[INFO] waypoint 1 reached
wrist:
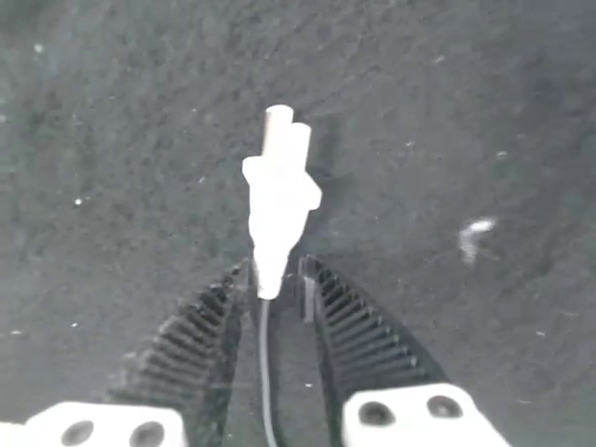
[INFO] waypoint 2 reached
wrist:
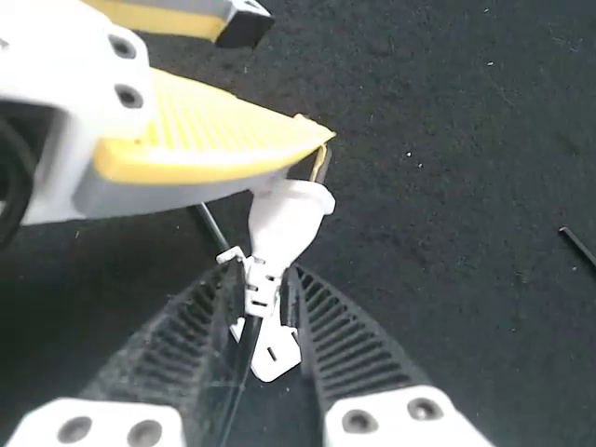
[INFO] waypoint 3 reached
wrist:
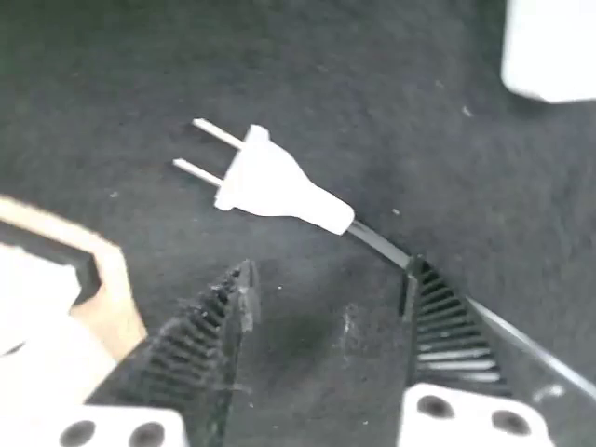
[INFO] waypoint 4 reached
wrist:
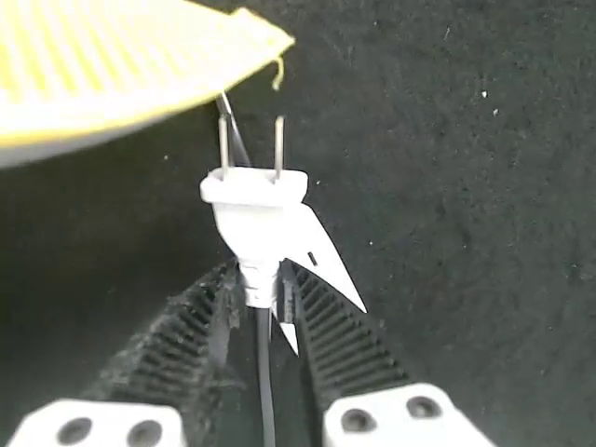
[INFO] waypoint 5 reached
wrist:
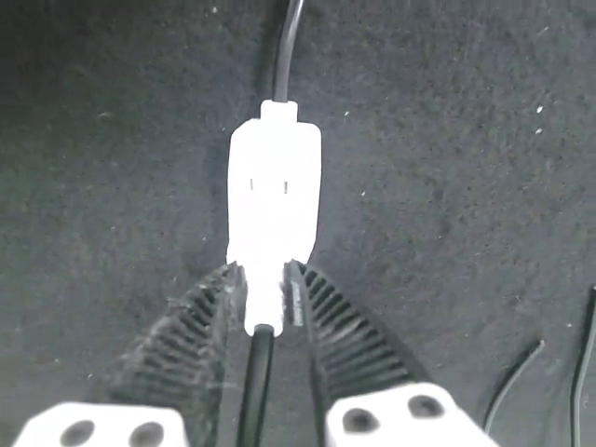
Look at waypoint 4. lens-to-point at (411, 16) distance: 16.4 centimetres
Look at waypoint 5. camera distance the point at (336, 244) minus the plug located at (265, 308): 3.5 centimetres
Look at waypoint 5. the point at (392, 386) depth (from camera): 8.1 centimetres
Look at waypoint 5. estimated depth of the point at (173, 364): 8.5 centimetres
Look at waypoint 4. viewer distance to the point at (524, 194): 18.3 centimetres
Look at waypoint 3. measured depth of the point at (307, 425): 17.4 centimetres
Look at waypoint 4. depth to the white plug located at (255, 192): 10.6 centimetres
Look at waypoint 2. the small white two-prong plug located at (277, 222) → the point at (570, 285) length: 20.5 centimetres
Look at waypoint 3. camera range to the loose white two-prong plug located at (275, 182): 12.7 centimetres
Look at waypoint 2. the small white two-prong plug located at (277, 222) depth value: 12.1 centimetres
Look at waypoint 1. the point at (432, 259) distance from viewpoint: 13.1 centimetres
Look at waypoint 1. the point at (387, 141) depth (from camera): 11.6 centimetres
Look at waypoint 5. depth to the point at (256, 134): 13.8 centimetres
